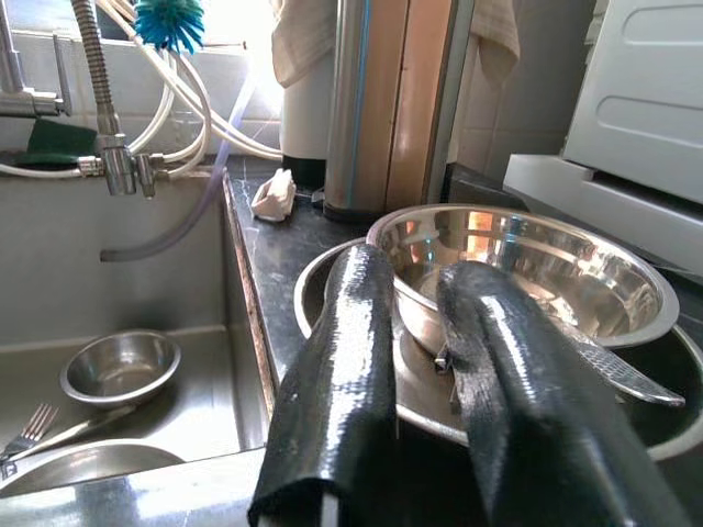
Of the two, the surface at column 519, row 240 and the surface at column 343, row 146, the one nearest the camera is the surface at column 519, row 240.
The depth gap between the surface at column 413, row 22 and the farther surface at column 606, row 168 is 146 millimetres.
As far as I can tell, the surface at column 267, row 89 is 533 millimetres from the camera.
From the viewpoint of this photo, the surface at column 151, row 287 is 560 millimetres away.
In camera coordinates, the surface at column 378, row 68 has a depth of 352 millimetres.
